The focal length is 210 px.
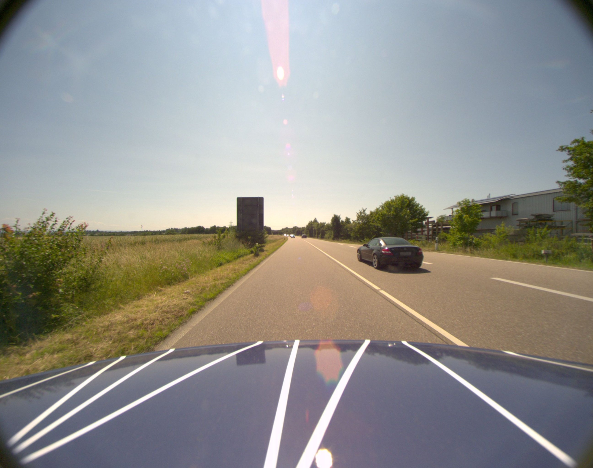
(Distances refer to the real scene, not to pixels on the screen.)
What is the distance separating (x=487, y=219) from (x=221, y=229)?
179 feet

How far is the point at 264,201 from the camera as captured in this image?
21.3 meters

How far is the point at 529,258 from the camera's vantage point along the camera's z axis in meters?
15.9

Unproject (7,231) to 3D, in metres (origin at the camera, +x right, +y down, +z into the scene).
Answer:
(-4.79, -0.09, 3.44)

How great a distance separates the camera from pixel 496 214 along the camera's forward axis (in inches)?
1590

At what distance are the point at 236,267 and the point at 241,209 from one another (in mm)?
11676

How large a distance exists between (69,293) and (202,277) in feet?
14.4

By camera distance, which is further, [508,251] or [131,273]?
[508,251]

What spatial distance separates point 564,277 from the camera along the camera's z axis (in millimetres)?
6774

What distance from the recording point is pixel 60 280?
3.83 metres

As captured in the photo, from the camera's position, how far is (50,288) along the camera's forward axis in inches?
151

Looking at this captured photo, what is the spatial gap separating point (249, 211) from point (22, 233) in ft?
56.8

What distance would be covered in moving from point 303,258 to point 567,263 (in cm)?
1718

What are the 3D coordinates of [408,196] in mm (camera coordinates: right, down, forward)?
(16880, -6072, 31605)

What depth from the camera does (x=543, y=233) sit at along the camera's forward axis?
19854 millimetres

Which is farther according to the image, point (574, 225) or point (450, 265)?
point (574, 225)

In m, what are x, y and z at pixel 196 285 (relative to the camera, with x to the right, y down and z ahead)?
(-3.62, 1.75, 7.46)

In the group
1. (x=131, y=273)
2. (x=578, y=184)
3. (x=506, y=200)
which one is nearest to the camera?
(x=131, y=273)

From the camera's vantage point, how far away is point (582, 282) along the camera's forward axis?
242 inches

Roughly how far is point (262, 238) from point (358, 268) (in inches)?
497

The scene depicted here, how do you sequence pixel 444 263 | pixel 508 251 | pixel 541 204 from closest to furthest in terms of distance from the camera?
pixel 444 263, pixel 508 251, pixel 541 204

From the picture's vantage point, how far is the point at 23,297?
3687 mm

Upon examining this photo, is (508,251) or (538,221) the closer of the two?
(508,251)
